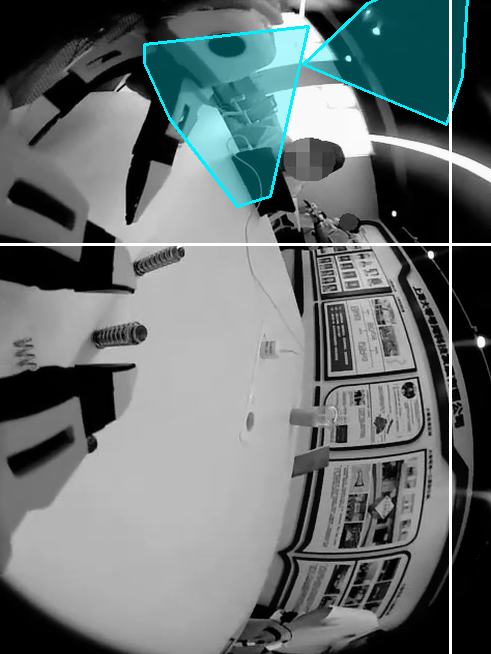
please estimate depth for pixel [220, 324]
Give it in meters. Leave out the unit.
0.343
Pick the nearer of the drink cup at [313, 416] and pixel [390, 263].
drink cup at [313, 416]
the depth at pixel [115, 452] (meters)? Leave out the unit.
0.141
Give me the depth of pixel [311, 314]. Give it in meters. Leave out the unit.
2.878
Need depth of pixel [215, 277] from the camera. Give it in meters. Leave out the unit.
0.344
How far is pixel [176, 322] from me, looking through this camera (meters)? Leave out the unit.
0.246
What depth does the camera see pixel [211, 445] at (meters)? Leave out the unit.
0.280
